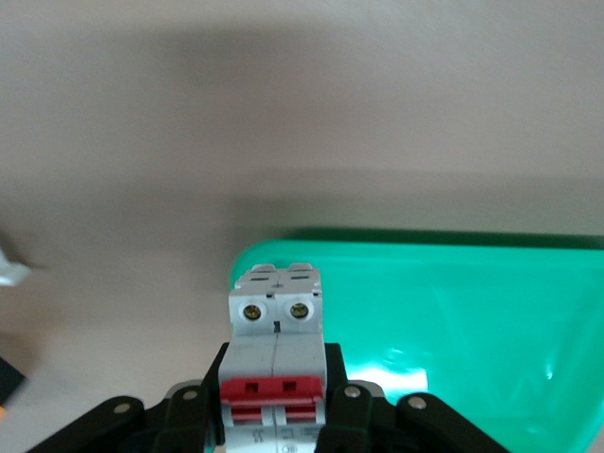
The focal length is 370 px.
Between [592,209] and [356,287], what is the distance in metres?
0.181

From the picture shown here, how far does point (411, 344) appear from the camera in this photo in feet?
1.068

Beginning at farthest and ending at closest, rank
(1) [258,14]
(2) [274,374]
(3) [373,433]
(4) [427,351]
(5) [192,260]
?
1. (4) [427,351]
2. (5) [192,260]
3. (1) [258,14]
4. (2) [274,374]
5. (3) [373,433]

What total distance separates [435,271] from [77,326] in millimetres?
311

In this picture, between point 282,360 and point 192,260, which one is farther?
point 192,260

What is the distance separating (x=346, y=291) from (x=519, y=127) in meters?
0.170

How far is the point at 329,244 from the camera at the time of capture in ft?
0.824

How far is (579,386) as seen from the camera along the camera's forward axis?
32.6cm

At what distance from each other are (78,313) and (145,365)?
0.078 m

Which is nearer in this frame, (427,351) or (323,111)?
(323,111)

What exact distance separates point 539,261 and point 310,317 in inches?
9.10

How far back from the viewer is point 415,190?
0.848 ft

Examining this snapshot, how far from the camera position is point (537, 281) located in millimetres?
292

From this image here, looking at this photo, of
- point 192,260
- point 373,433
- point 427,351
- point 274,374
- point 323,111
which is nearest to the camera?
point 373,433

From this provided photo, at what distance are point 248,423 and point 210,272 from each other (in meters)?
0.185

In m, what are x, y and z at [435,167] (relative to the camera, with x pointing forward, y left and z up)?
(0.251, -0.092, 0.041)

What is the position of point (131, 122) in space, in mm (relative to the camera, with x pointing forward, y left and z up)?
(240, 112, 68)

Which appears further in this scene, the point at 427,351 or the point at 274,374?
the point at 427,351

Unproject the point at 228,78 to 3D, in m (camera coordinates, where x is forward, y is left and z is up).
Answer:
(0.227, 0.046, 0.092)

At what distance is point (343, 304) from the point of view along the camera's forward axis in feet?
1.004

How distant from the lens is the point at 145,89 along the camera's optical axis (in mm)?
231

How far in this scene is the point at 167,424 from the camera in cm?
10.0

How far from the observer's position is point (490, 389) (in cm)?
35.1
